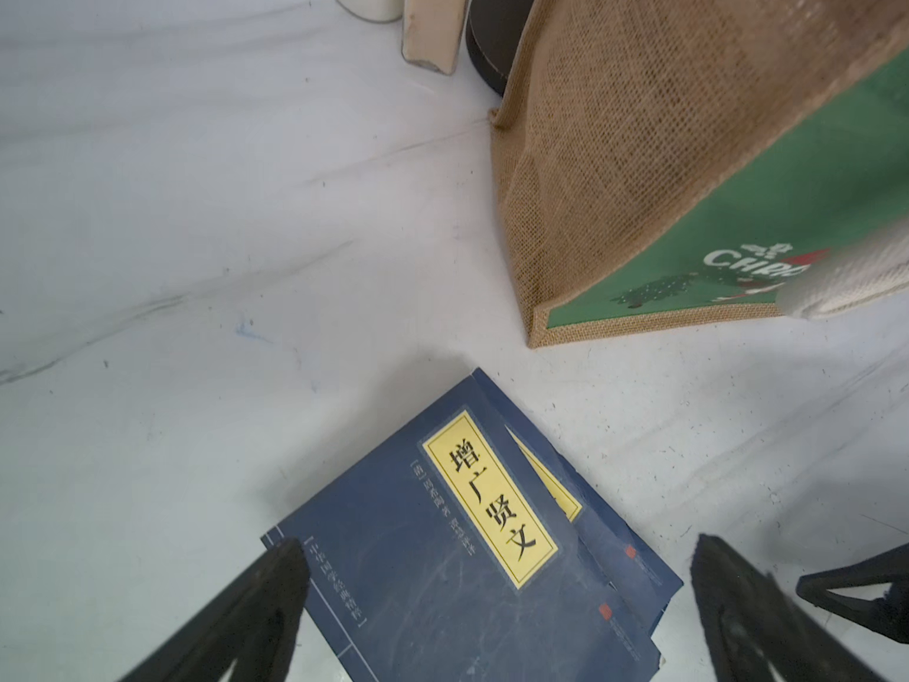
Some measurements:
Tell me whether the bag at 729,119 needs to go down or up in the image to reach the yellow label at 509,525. down
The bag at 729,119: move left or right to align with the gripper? left
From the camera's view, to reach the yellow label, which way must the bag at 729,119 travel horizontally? left
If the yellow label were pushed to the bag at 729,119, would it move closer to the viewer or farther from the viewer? closer
